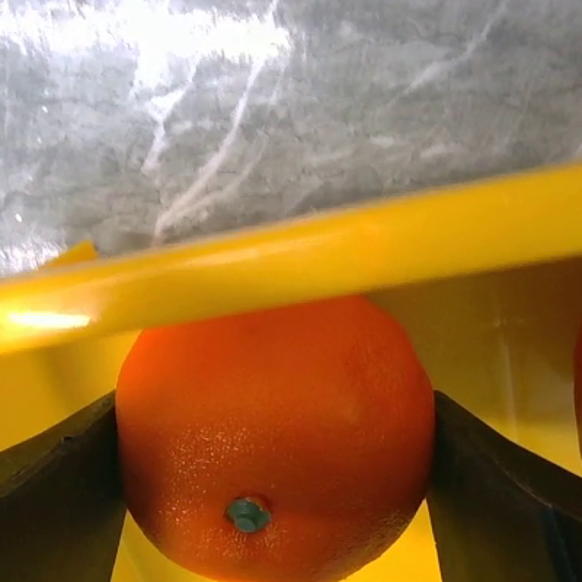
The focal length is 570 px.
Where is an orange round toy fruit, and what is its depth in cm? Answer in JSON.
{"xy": [278, 427], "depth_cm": 10.6}
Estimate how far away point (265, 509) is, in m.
0.109
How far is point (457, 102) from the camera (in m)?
0.129
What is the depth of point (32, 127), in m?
0.145
